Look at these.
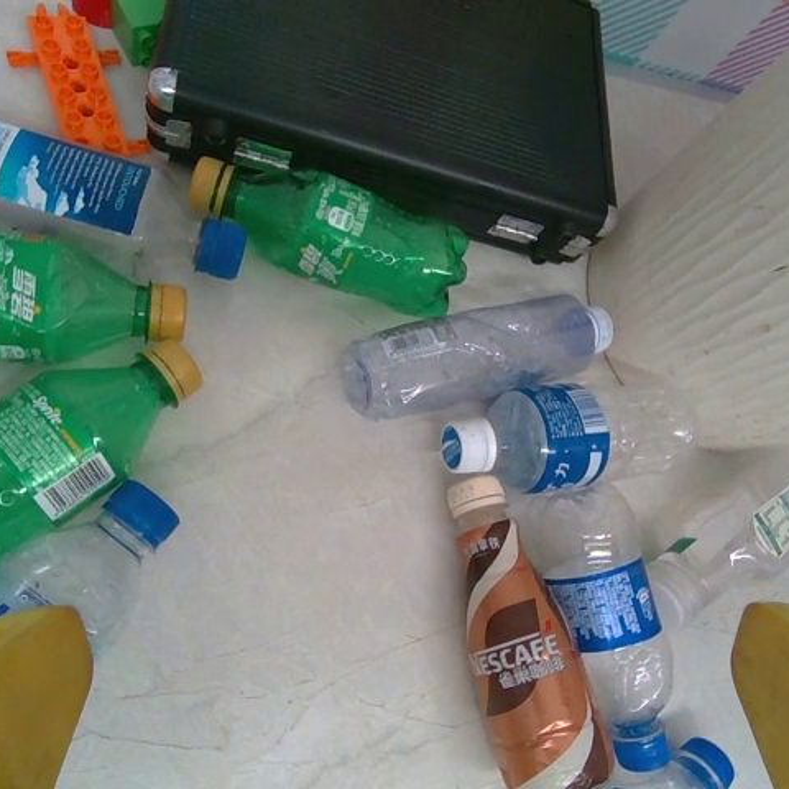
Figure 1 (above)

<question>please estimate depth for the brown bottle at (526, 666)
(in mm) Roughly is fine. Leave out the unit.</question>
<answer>320</answer>
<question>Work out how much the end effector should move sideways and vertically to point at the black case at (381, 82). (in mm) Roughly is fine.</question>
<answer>left 13, then up 72</answer>
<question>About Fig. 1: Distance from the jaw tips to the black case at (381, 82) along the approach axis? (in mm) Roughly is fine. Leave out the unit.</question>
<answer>361</answer>
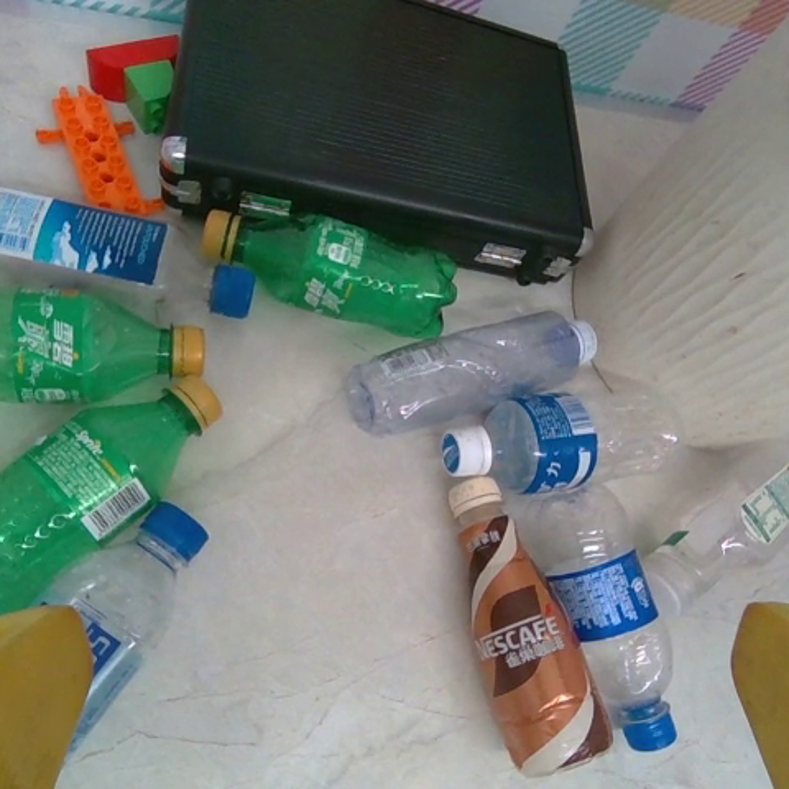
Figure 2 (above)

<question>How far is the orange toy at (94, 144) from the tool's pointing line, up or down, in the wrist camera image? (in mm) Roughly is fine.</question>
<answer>up 38</answer>
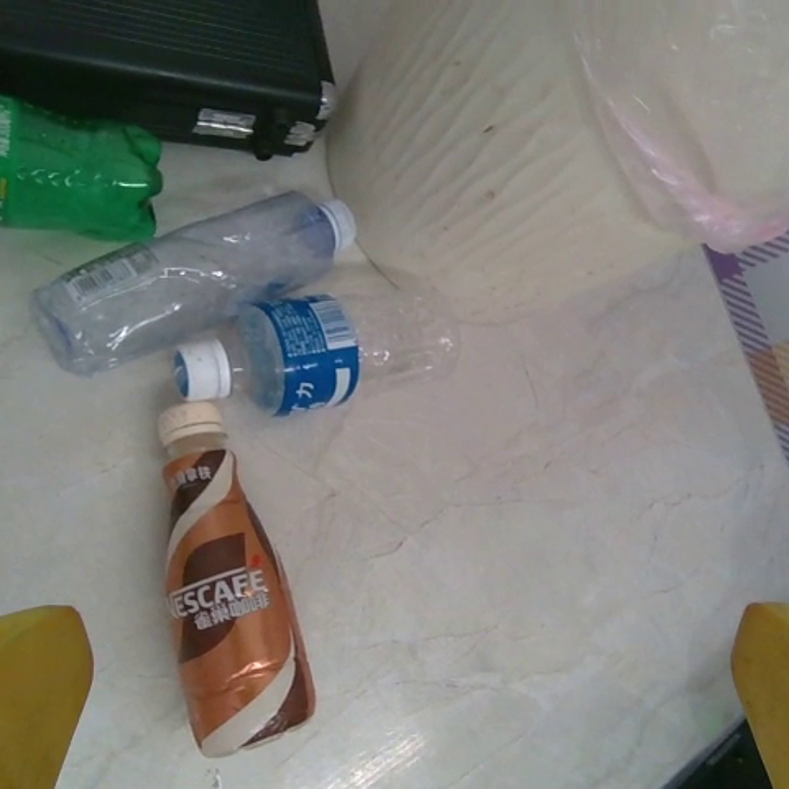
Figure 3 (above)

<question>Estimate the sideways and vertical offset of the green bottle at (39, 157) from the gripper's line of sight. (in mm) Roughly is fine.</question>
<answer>left 169, then up 42</answer>
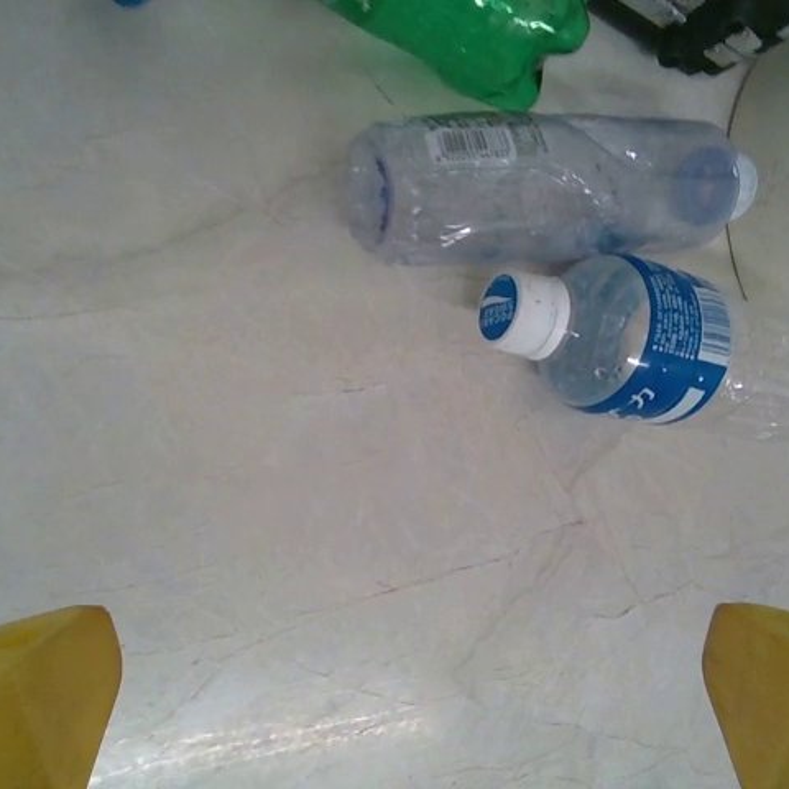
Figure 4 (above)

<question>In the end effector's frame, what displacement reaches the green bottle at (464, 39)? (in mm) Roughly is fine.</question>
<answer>right 20, then up 86, then forward 184</answer>
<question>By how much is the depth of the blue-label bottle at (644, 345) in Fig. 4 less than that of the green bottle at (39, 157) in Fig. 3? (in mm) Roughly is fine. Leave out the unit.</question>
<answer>67</answer>
